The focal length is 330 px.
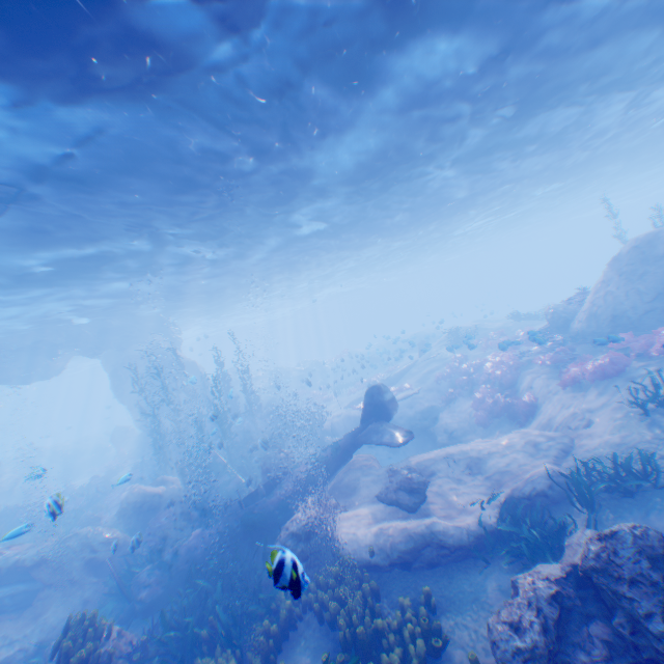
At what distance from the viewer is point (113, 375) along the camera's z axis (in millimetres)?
29547

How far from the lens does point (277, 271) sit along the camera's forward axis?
2991 cm

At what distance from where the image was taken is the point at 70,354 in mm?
28828

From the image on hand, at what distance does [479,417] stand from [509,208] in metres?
25.3

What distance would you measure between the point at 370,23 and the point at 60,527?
25.8 metres

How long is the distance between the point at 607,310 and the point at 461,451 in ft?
35.0

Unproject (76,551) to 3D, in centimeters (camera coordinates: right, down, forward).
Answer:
(-891, 765, 1157)

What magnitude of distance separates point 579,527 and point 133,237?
703 inches

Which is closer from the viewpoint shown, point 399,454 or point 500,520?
point 500,520

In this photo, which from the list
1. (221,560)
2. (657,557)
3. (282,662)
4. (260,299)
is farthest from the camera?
(260,299)

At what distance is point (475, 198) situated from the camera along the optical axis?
2569cm

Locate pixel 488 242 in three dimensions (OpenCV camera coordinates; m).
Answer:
(26.47, -15.21, 56.28)

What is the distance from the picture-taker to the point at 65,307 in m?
21.7

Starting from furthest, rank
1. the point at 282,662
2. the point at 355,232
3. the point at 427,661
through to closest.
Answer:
the point at 355,232 > the point at 282,662 > the point at 427,661

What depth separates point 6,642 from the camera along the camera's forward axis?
9469 millimetres

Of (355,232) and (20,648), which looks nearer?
(20,648)

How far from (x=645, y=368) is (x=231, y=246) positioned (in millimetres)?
19677

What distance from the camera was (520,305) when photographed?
2569 inches

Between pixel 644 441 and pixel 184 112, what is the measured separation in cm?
1464

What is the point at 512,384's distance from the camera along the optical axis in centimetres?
1784

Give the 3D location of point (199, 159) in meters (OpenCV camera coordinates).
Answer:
(-4.23, -5.53, 10.62)

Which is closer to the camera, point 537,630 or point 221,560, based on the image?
point 537,630

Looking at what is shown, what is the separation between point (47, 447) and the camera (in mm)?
36719
